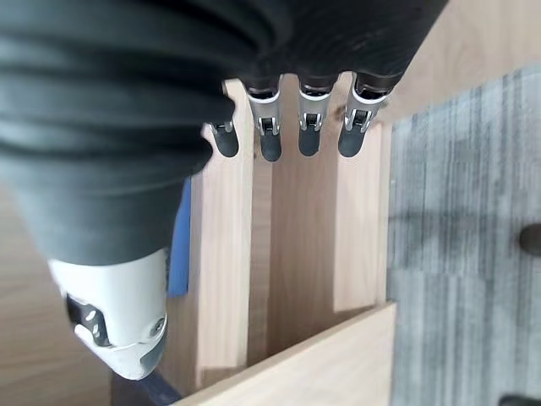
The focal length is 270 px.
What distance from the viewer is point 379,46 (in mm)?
66

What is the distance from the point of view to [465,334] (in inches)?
21.31

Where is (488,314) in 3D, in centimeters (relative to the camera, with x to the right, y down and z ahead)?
(45.1, 19.4, 51.8)

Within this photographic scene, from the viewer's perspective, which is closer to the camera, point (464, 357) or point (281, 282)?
point (464, 357)

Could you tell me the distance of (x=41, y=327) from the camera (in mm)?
467

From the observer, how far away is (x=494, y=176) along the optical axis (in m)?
0.521

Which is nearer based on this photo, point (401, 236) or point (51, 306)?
point (51, 306)

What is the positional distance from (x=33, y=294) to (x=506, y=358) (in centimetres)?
86.5

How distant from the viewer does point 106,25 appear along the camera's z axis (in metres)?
0.036

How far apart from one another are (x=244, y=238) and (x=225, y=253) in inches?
1.52

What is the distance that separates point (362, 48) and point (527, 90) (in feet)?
2.191

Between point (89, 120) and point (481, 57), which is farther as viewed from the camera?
point (481, 57)

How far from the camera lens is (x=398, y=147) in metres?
0.649

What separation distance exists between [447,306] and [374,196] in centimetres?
27.5

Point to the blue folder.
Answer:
(179, 245)

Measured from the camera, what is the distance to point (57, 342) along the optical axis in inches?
18.97

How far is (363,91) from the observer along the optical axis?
11.8 centimetres

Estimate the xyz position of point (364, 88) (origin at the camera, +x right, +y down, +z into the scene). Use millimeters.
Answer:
(46, -54, 115)
